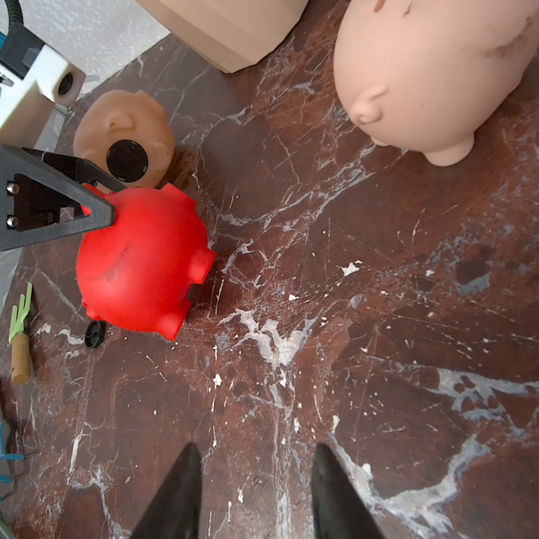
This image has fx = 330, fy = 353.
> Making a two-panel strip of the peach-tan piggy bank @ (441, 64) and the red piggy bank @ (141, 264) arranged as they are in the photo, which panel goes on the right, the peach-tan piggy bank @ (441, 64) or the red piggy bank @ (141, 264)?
the peach-tan piggy bank
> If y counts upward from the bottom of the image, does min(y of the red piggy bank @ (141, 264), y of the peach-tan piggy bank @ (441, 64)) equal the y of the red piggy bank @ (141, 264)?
yes
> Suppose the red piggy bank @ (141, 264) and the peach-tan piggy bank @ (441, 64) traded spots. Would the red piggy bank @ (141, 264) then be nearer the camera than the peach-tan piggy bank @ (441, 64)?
yes
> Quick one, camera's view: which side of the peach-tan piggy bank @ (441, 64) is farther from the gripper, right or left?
right
